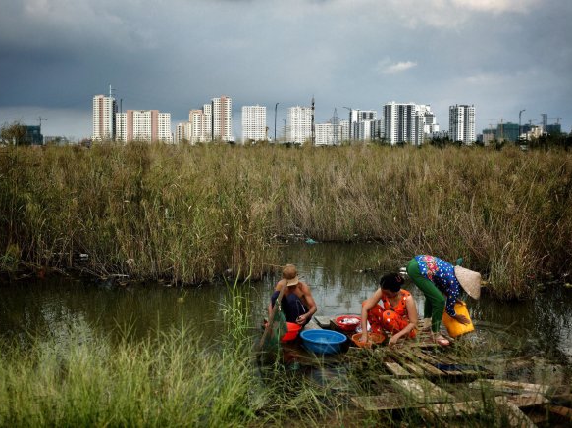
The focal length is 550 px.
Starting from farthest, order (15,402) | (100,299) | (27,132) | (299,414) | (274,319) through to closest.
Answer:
1. (27,132)
2. (100,299)
3. (274,319)
4. (299,414)
5. (15,402)

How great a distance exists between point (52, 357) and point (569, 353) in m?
4.50

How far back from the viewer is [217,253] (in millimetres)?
7471

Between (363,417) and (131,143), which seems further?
(131,143)

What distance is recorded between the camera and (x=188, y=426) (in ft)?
9.48

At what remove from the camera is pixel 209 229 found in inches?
286

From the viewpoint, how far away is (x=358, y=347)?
4906 mm

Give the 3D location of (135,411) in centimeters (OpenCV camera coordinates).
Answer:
(-78, 103, 285)

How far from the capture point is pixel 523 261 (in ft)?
22.9

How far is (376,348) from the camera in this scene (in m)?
4.65

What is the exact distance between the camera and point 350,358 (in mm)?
4713

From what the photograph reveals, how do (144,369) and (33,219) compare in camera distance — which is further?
(33,219)

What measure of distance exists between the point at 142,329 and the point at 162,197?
2349mm

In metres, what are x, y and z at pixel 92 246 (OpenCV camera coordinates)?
(-2.74, 0.46, 7.72)

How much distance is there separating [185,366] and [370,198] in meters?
7.25

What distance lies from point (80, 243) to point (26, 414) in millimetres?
5449

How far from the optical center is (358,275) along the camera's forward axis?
8145 millimetres

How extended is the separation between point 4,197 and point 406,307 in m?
5.65

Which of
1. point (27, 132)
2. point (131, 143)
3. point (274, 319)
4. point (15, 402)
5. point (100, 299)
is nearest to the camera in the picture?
point (15, 402)

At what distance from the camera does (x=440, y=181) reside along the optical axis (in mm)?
9475

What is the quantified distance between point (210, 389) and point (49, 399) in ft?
3.34

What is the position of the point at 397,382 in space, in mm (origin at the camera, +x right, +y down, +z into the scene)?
(748, 1128, 3668)

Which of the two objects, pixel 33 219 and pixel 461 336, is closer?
pixel 461 336
